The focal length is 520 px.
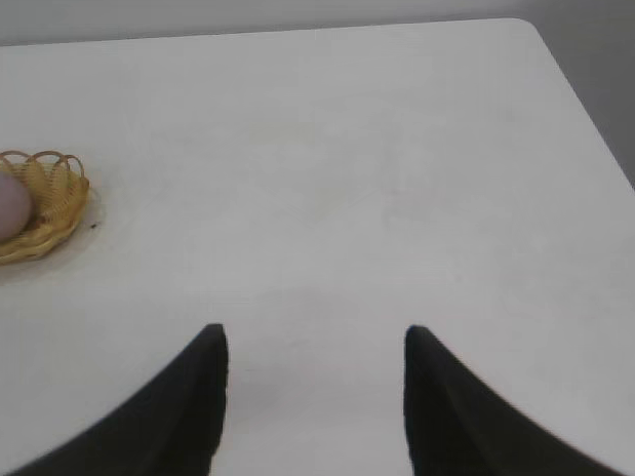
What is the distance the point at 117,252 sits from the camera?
1.448ft

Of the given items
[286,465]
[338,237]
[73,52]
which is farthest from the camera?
[73,52]

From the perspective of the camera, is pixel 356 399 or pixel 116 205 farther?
pixel 116 205

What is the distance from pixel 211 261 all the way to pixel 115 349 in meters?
0.097

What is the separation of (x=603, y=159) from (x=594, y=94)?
209mm

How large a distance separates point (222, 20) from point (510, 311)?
0.508m

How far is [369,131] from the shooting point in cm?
52.9

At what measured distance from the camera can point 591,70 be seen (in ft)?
2.147

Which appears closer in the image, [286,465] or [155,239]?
[286,465]

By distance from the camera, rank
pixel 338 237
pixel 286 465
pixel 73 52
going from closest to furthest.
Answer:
pixel 286 465
pixel 338 237
pixel 73 52

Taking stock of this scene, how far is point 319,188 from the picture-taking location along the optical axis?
0.481m

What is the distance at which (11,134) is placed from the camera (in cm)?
54.7

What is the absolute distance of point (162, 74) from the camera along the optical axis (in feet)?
1.999

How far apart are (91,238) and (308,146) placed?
0.708ft

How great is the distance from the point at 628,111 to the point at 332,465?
0.540m

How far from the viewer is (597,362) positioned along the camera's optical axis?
365 mm

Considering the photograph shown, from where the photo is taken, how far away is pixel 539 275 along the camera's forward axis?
0.411 meters

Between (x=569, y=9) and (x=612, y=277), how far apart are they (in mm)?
420

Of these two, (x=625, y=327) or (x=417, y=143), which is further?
(x=417, y=143)

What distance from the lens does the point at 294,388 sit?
360 mm

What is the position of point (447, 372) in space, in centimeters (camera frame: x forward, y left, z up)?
(9.8, -2.4, -2.5)

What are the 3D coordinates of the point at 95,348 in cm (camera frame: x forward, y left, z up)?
(38.6, 16.0, -8.0)

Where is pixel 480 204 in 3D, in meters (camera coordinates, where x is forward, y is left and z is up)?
(0.460, -0.142, 0.029)
